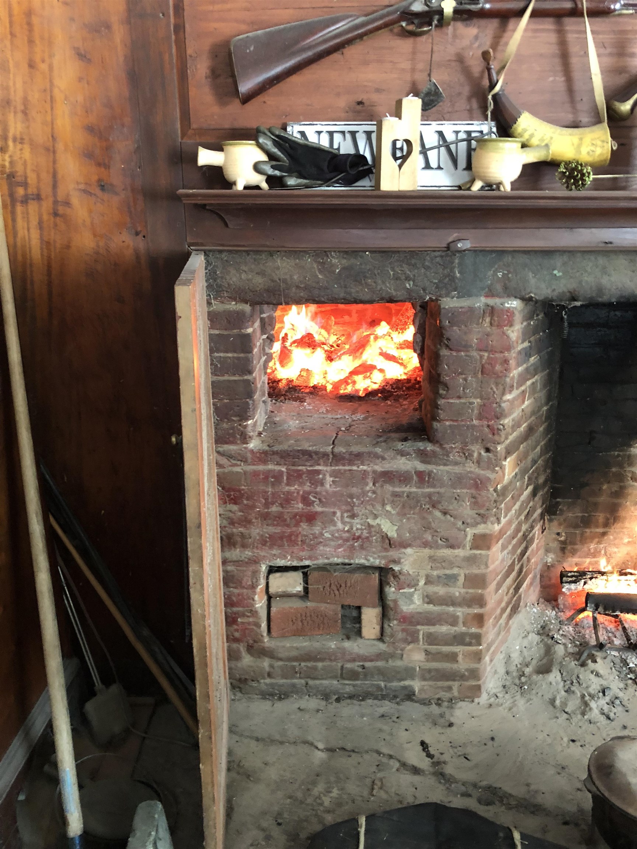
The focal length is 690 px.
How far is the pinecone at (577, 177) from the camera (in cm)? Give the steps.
Endpoints: (555, 176), (593, 176)
Actual size ≈ 7.7 cm
Size in the image = 593 - 555 = 38 px
Distance from the camera = focal length * actual size / size in the image = 690 * 7.7 / 38 = 139.8 cm
